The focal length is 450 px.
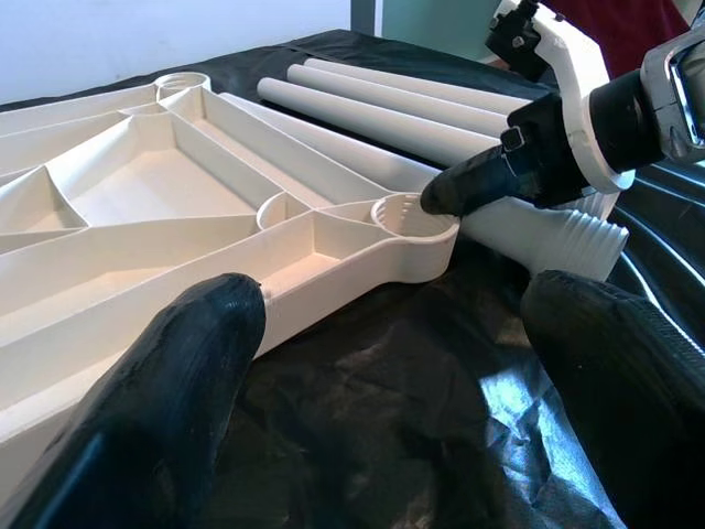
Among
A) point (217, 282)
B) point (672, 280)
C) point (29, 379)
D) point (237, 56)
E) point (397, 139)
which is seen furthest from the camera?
point (237, 56)

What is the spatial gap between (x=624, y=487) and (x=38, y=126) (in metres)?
0.438

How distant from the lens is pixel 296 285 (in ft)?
0.693

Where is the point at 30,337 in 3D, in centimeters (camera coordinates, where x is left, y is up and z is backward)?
(13.5, -3.1, -18.1)

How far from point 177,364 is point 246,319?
23 mm

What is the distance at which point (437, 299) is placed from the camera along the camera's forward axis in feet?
0.838

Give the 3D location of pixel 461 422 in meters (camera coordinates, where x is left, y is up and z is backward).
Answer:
(-0.046, -0.071, -0.195)

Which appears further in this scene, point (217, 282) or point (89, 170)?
point (89, 170)

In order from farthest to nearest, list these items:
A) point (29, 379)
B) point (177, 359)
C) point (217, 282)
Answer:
point (29, 379) > point (217, 282) > point (177, 359)

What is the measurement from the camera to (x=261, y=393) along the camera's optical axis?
20.5 cm

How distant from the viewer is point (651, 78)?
0.181 meters

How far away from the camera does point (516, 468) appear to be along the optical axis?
180mm

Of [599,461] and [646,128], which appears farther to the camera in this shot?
[646,128]

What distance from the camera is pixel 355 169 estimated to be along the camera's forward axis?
1.156 feet

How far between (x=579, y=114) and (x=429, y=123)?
0.198 meters

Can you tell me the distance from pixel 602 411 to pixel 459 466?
0.121m

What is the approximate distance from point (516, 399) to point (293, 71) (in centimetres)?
46.6

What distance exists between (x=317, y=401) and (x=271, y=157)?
0.783 feet

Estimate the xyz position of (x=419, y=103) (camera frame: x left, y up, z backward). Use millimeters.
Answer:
(-59, 152, -420)

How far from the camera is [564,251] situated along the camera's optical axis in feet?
0.784

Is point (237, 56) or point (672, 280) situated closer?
point (672, 280)

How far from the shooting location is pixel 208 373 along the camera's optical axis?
7.0 centimetres

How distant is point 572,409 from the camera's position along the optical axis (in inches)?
3.28
